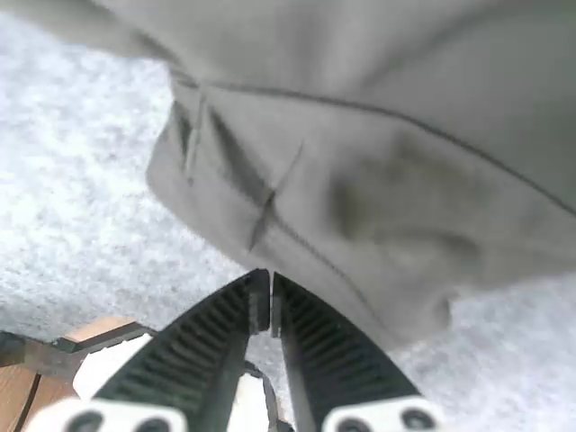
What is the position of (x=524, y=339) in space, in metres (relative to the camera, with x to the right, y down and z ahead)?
(0.093, 0.051, 0.167)

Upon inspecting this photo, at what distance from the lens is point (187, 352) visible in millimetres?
94

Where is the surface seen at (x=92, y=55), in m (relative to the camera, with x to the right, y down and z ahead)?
(-0.059, -0.046, 0.117)

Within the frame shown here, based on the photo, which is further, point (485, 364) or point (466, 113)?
point (485, 364)

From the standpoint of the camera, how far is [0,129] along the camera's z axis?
0.138 m

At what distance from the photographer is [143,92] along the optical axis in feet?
0.402

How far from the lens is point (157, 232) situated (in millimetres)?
159

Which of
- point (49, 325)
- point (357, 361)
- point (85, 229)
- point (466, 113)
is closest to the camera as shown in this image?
point (357, 361)

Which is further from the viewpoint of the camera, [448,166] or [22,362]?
[22,362]

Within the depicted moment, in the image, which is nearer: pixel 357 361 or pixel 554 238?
pixel 357 361

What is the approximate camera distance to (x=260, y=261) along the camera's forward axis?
15.6 cm

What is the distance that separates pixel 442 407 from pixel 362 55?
0.582ft

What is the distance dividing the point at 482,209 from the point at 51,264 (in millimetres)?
176

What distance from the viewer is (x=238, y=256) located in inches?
6.32

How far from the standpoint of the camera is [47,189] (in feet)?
0.500

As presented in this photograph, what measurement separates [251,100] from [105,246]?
9.6 cm

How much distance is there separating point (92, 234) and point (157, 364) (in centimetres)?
9.5

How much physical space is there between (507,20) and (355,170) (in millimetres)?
53

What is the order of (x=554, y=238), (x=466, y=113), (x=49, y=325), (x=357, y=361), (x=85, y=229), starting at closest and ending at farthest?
(x=357, y=361), (x=466, y=113), (x=554, y=238), (x=85, y=229), (x=49, y=325)

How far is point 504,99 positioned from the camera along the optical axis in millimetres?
110

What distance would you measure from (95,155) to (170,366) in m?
0.085

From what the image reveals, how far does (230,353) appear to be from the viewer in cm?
10.0

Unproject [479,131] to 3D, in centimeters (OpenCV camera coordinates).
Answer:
(5.2, -2.4, 11.6)
